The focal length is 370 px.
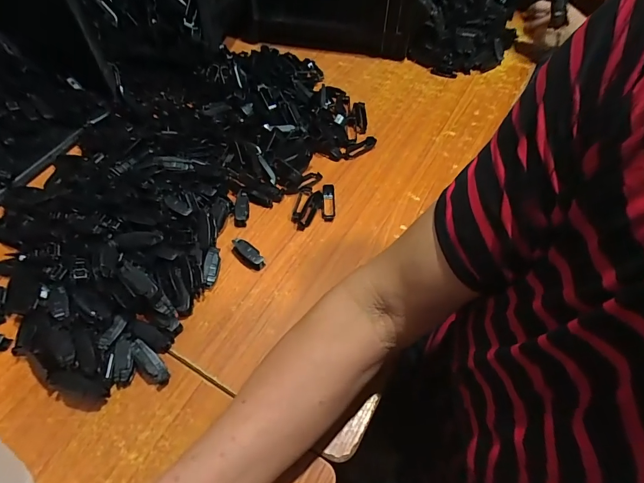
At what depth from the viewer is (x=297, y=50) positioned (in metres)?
0.71

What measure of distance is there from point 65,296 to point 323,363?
29.0 cm

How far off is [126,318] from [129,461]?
135 millimetres

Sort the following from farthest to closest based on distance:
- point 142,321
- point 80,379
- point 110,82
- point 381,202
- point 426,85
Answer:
point 426,85
point 110,82
point 381,202
point 142,321
point 80,379

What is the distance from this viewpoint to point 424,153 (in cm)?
56.2

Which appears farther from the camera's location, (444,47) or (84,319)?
(444,47)

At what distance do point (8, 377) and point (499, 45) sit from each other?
885 mm

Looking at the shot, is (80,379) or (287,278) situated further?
(287,278)

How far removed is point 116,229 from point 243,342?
0.607ft

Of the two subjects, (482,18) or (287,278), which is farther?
(482,18)

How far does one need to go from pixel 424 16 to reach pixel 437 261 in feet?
1.86

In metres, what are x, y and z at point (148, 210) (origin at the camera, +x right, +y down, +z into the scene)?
(-0.197, -0.035, 0.416)

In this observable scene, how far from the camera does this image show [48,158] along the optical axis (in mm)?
533

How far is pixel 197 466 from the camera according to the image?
0.26m

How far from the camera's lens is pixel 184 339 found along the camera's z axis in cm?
39.3

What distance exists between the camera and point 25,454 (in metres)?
0.33

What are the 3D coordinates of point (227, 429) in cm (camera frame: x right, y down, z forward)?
(-7.0, 13.8, 27.0)

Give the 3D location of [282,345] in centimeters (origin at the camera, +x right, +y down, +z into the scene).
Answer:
(-3.2, 8.5, 30.0)

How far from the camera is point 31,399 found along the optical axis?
14.06 inches

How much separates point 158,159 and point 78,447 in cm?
31.9

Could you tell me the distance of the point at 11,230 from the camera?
463mm

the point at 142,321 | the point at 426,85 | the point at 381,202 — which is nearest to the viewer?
the point at 142,321

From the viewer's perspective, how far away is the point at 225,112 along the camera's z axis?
0.55 m
